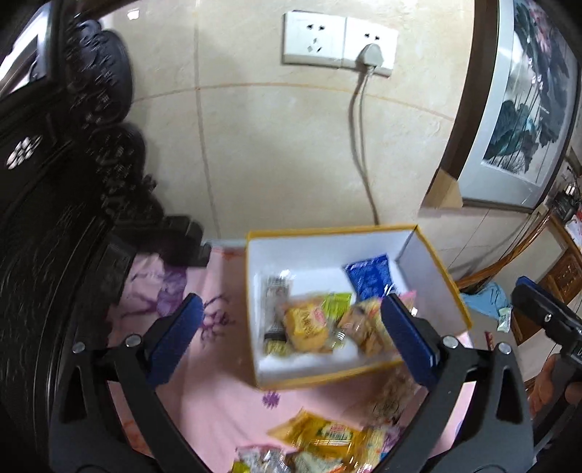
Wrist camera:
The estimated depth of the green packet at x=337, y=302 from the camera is 0.377 metres.
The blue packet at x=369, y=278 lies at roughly 0.401 metres from the camera.
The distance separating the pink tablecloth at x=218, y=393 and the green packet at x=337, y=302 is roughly 0.255 metres.
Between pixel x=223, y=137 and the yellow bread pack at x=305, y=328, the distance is 0.321 metres.
